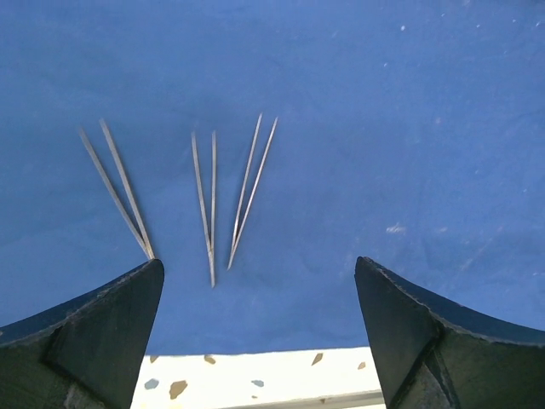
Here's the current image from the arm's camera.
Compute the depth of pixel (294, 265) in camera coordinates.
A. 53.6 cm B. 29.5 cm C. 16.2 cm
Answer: B.
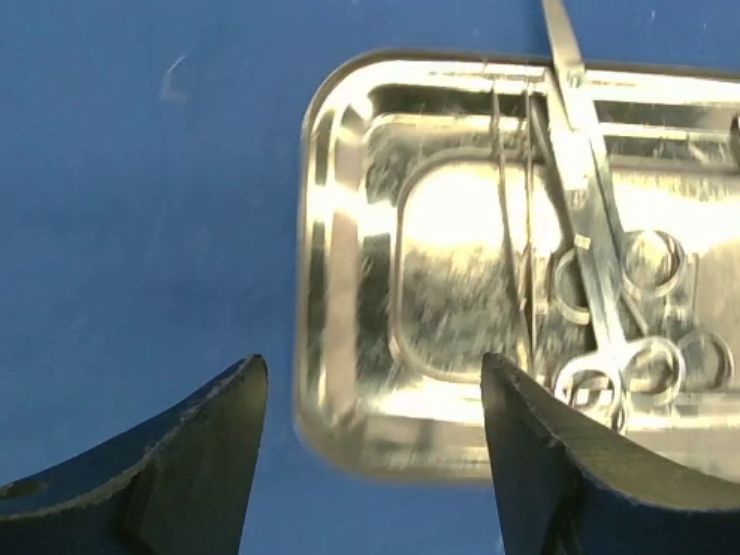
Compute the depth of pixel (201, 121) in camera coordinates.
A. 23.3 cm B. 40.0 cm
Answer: A.
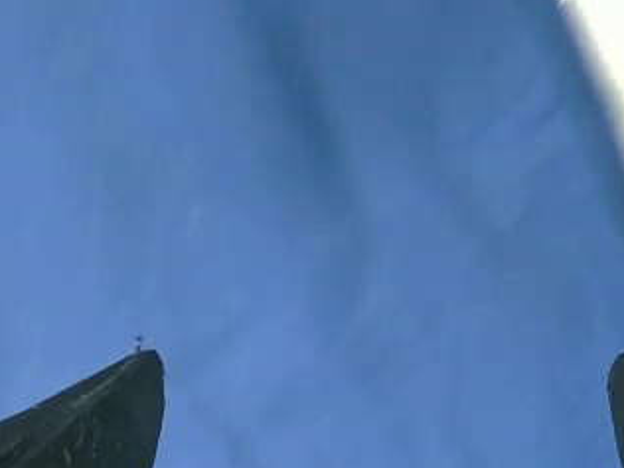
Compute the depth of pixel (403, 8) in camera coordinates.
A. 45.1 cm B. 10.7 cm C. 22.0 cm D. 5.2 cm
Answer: C.
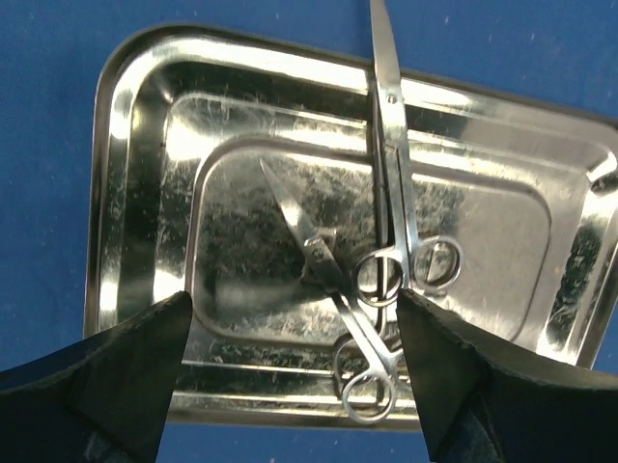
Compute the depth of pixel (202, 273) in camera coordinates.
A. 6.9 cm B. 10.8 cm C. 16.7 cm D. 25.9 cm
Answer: C.
